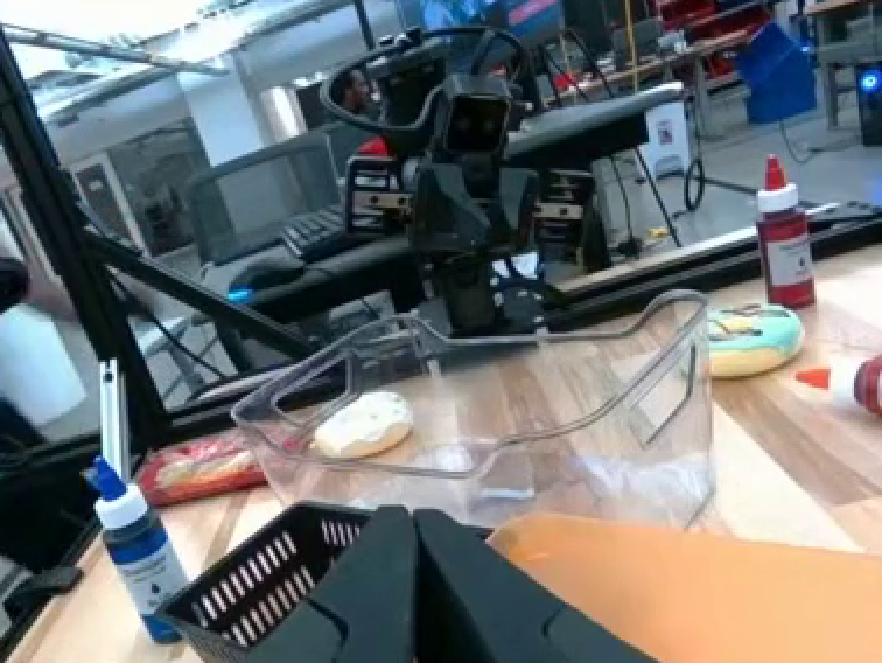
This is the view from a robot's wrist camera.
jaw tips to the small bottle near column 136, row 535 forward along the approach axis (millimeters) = 289
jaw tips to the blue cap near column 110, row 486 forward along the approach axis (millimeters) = 299
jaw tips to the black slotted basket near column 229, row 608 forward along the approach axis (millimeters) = 252
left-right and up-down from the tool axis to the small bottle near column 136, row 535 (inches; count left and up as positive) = [+5.1, -6.5]
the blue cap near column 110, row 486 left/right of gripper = left
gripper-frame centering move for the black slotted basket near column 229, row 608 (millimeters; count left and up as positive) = [+72, -189]
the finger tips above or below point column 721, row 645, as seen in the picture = above
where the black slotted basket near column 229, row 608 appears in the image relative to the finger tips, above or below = below
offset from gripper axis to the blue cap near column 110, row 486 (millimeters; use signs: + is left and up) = [+145, -139]
